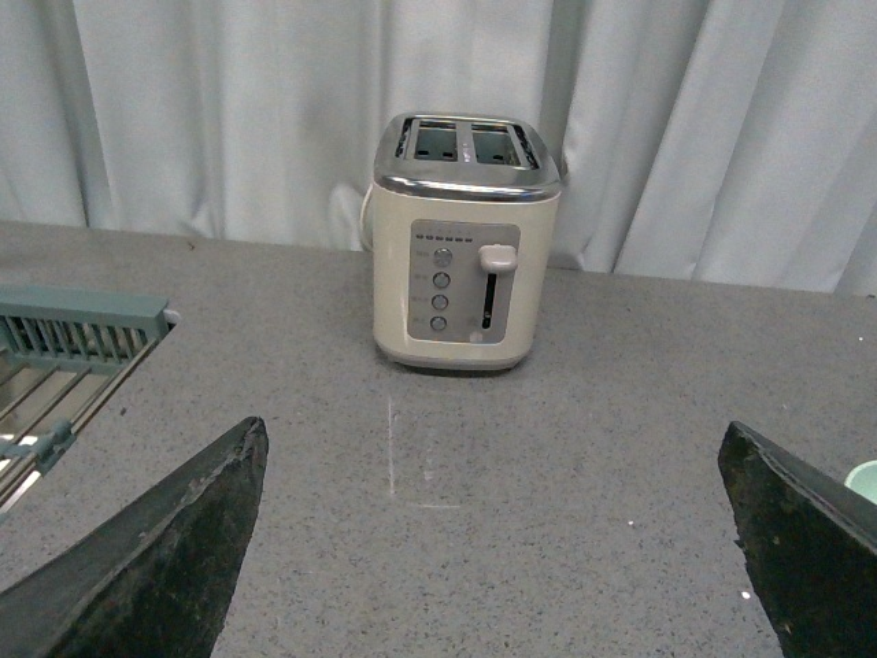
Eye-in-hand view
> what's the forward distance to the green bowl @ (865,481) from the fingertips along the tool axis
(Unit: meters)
0.184 m.
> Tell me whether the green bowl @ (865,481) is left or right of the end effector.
Right.
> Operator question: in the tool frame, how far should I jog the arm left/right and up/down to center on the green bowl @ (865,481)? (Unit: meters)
Right by 0.274 m and down by 0.196 m.
